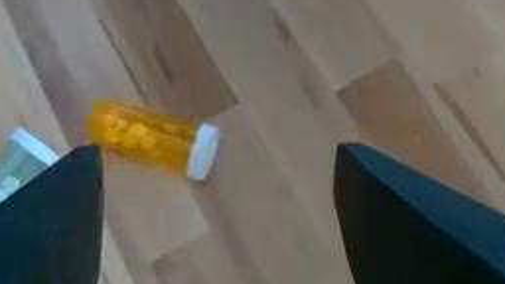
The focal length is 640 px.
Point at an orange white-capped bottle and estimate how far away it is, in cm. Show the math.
Pixel: (148, 137)
Edge pixels: (92, 115), (214, 156)
Size in pixels = sqrt((214 - 92)**2 + (156 - 115)**2) = 129 px
Real size ~ 6.4 cm
Depth = focal length * real size / size in pixels = 640 * 6.4 / 129 = 31.8 cm
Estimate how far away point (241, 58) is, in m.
0.336
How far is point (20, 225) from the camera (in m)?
0.075
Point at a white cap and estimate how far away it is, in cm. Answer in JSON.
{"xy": [202, 158], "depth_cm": 30.9}
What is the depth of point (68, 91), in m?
0.338
